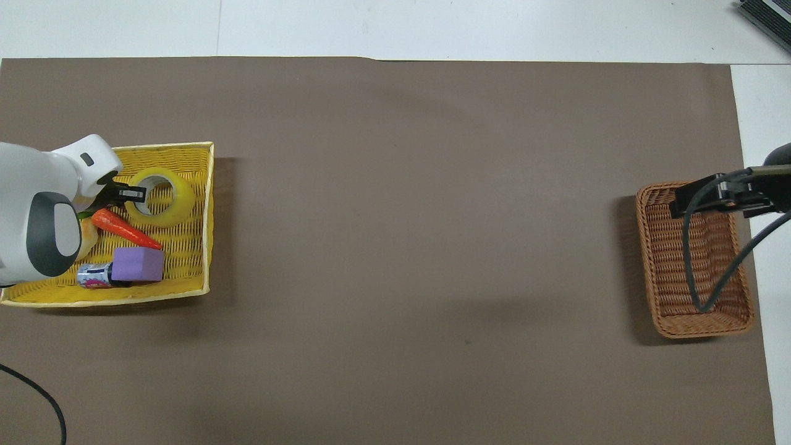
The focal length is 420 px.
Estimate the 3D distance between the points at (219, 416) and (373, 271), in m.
0.407
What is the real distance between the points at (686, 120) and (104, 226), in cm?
123.1
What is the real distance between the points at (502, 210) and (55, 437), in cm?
98.0
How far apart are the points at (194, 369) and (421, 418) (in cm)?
45.1
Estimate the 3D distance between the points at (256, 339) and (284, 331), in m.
0.058
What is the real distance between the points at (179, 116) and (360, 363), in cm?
64.4
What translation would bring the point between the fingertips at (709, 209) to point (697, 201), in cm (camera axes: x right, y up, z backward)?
-7.0, 0.7, 7.7
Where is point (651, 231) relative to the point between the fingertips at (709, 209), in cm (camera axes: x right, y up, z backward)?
12.1, -3.3, -31.8
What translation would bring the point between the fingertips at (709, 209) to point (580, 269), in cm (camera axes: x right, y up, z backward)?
-0.7, -11.3, -34.8
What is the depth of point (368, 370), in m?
0.844
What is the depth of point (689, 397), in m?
0.840
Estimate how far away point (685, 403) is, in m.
0.836
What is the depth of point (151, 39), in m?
0.936
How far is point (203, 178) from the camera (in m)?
0.872
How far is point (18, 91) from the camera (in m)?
0.926
